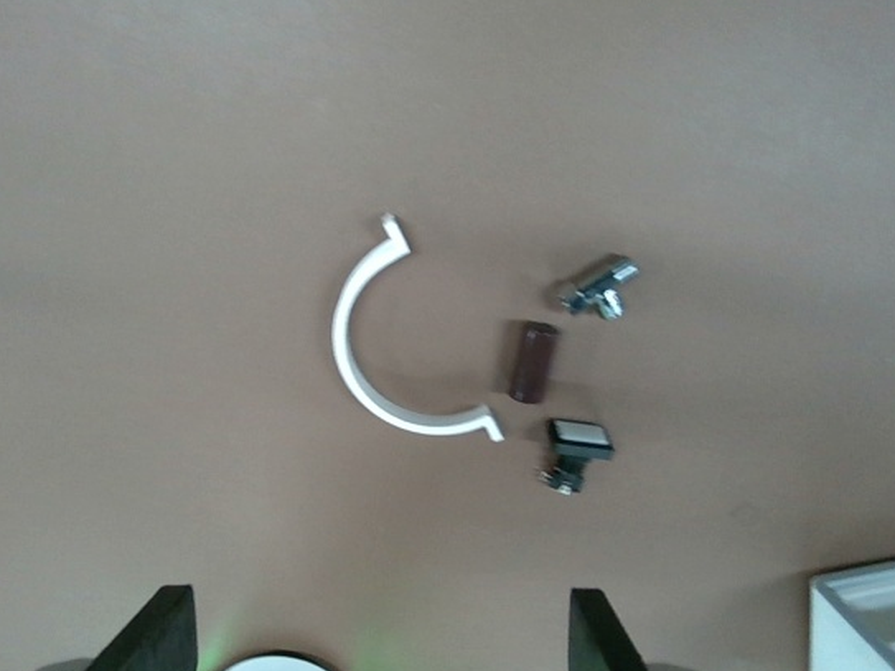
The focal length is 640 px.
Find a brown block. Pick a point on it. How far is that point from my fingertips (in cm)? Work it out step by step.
Where the fingertips would meet: pixel (382, 624), depth ≈ 16.4 cm
Brown block: pixel (529, 360), depth ≈ 50.1 cm
Ahead = object depth - fingertip depth = 50.1 - 16.4 = 33.7 cm
Right of the fingertips ≈ 9.5 cm
Down from the fingertips ≈ -8.0 cm
Total distance = sqrt(ahead^2 + right^2 + down^2) = sqrt(33.7^2 + 9.5^2 + (-8.0)^2) = 35.9 cm
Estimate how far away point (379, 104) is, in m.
0.448
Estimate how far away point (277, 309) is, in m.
0.502
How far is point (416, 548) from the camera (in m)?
0.592
